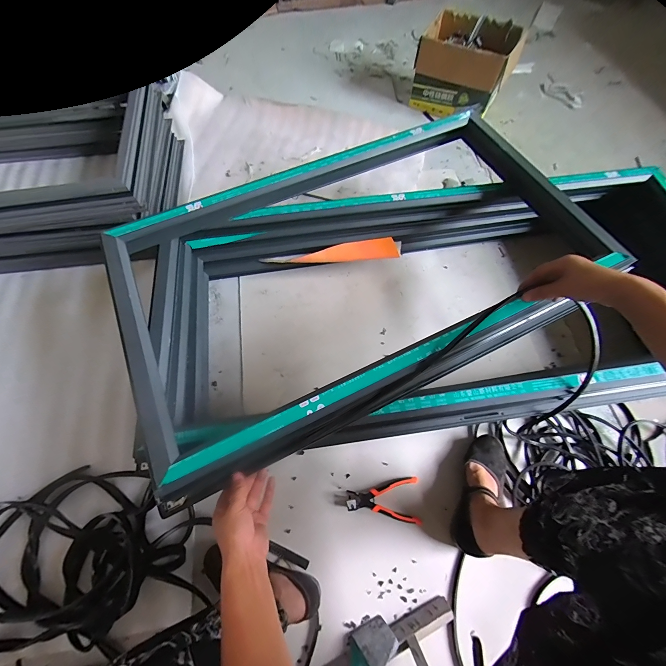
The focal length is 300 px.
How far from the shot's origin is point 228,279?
951 mm

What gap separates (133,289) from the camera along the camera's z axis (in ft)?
1.819

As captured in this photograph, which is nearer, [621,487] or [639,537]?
[639,537]

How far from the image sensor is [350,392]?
1.545 feet

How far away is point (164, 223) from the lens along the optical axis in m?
0.622

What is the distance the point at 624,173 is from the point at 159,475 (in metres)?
1.147

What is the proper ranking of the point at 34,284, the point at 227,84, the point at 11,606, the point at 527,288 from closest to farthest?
the point at 527,288, the point at 11,606, the point at 34,284, the point at 227,84

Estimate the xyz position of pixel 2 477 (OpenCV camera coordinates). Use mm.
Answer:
(-811, 355, 725)

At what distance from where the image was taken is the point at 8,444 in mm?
749

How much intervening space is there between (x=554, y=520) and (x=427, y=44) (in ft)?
4.880

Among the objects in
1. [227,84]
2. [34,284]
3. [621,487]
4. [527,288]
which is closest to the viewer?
[621,487]

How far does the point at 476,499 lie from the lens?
620mm

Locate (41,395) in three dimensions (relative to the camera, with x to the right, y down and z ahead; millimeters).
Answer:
(-786, 167, 795)

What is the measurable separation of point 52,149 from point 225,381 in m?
1.322

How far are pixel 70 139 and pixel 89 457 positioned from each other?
131.8 centimetres

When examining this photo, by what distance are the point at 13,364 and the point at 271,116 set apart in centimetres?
124.6

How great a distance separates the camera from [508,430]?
0.735 metres

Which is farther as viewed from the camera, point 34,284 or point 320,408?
point 34,284

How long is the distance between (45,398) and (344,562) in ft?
2.865

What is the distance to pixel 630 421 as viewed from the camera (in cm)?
74.5

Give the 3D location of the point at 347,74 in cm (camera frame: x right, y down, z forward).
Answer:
(6.9, -120.6, 137.9)

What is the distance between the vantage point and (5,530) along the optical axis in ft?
2.126

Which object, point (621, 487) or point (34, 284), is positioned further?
point (34, 284)
